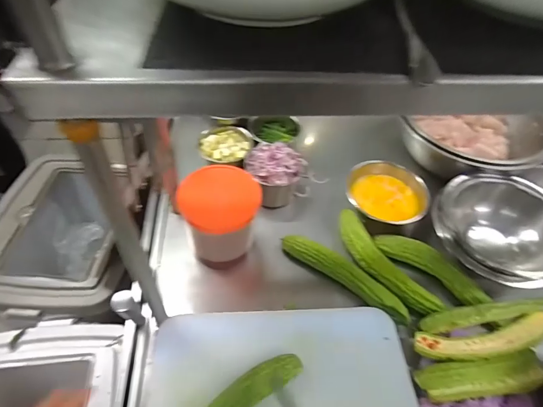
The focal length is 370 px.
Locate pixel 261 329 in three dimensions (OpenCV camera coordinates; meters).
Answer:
(-0.019, 0.231, 0.669)

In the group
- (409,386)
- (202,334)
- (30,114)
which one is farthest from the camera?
(202,334)

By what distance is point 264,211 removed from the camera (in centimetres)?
85.5

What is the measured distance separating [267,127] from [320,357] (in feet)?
1.717

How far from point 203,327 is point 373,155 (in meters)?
0.650

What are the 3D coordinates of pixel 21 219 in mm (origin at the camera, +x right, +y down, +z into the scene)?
(-651, 42, 953)

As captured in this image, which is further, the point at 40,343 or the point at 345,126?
the point at 345,126

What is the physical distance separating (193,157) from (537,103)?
783 millimetres

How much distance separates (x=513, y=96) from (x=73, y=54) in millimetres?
879

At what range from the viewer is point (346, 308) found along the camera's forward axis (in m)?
0.671

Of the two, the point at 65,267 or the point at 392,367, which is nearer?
the point at 392,367

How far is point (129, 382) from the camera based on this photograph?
0.574 meters

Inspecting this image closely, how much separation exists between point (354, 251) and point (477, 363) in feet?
0.868

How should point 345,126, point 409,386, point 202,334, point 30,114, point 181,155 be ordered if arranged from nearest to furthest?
point 30,114, point 409,386, point 202,334, point 181,155, point 345,126

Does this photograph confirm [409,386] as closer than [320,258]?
Yes

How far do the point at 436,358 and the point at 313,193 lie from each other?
419 mm

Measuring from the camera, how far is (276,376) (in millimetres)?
528

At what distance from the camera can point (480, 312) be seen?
1.956 feet

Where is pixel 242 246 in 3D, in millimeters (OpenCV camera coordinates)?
(-58, 85, 727)

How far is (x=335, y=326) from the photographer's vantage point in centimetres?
66.3

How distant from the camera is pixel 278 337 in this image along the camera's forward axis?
0.672m

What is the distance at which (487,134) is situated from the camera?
85.6cm

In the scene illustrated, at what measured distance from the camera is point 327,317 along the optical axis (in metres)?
0.674
